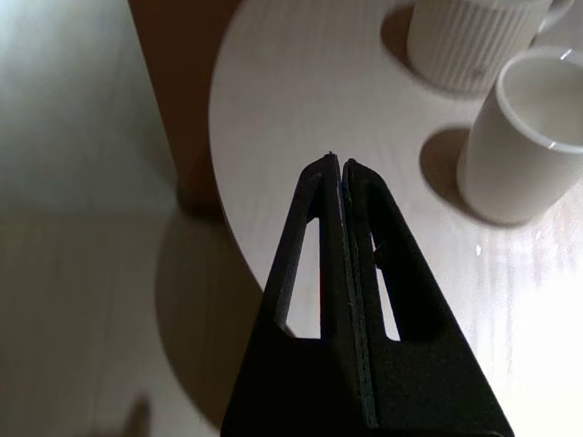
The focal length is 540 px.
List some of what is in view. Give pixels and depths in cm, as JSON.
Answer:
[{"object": "cup", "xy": [539, 138], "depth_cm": 29.3}]

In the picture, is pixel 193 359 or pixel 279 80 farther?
pixel 193 359

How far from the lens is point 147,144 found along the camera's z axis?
1267mm

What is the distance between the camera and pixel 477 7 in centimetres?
35.8

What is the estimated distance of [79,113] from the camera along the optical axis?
1295 mm

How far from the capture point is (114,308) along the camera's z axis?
1089mm

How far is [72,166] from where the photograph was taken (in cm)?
122.7

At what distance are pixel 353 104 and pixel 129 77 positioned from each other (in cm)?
107.7

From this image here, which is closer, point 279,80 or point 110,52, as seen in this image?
point 279,80

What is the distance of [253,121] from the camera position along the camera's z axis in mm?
410

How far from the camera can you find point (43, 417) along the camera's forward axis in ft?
3.27

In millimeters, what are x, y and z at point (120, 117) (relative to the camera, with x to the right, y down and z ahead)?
(-415, -247, 1300)

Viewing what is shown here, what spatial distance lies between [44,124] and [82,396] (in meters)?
0.65

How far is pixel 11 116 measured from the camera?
1.28 m

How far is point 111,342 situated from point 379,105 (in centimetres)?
83.4

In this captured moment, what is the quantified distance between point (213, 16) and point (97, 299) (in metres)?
0.64

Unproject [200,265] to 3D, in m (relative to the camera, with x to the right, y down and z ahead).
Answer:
(-0.191, 0.098, 1.139)

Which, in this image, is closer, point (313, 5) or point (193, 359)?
point (313, 5)
